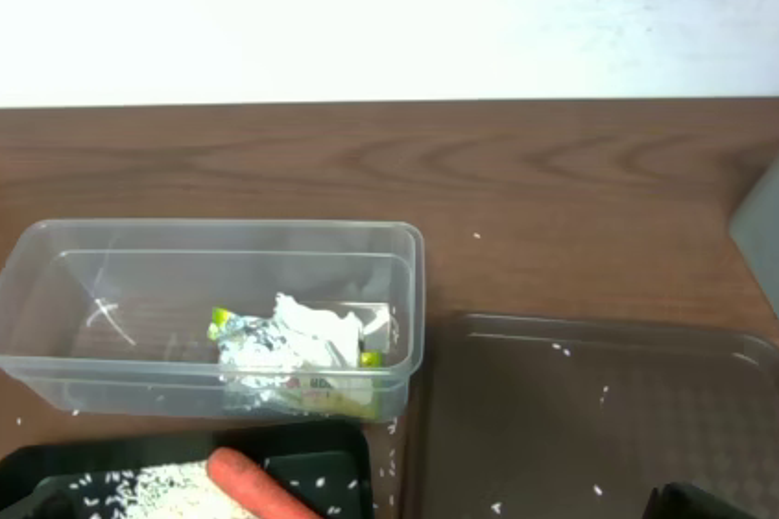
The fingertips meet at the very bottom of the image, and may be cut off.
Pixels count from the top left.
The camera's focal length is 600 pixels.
Is the carrot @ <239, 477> located at the right of the gripper, in this picture?
no
Robot, how far forward along the tool axis is the black tray @ <312, 451> from your fingertips? (Unit: cm) Number only.
29.0
Is the gripper going to be short of the carrot even after moving 60 centimeters in the direction it points?
no
How far to the side of the end effector does the black tray @ <312, 451> lie? (Unit: cm)
left 3.9
